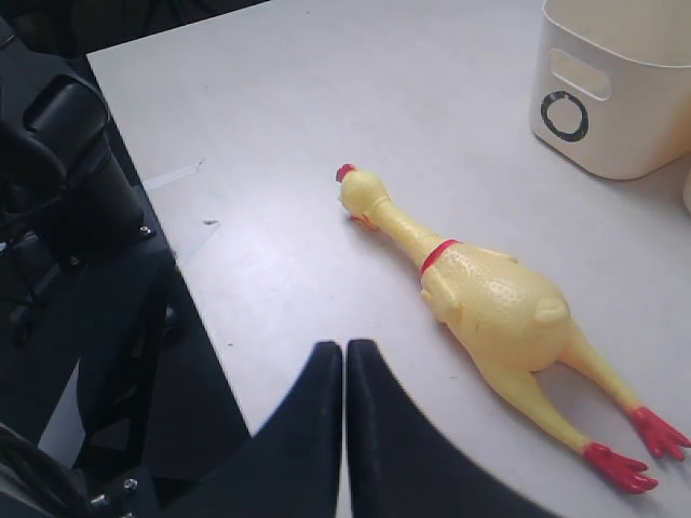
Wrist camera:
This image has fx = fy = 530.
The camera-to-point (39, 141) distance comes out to 15.7 in.
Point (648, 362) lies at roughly 17.1 in from the camera.
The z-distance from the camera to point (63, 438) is 16.9 in.
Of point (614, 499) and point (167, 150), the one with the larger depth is point (167, 150).
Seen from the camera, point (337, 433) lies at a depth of 3.5 in.
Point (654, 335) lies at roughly 17.7 in from the camera.
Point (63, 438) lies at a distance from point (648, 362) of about 18.6 in.
